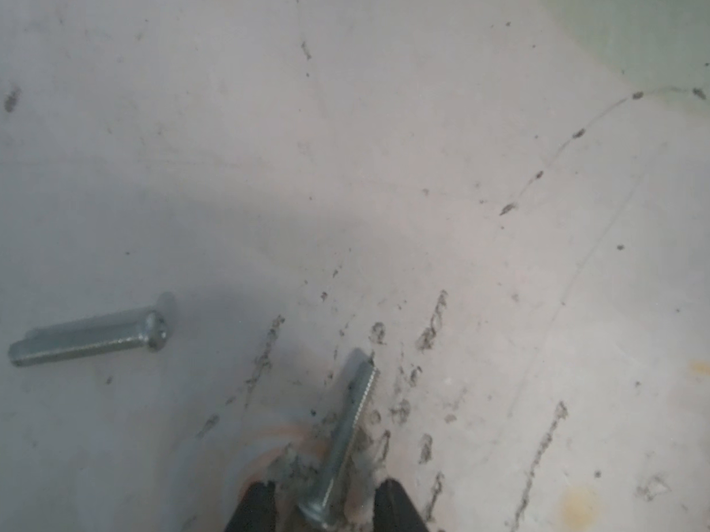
Please tell me the depth of the surface at (469, 451) as seen from the camera.
A) 6.6 centimetres
B) 10.8 centimetres
Answer: B
Estimate how far from the lens the surface at (279, 468) is.
A) 9.7 centimetres
B) 4.2 centimetres
C) 6.4 centimetres
Answer: A
The surface at (390, 516) or the surface at (435, 494): which one is farther away from the camera?
A) the surface at (435, 494)
B) the surface at (390, 516)
Answer: A
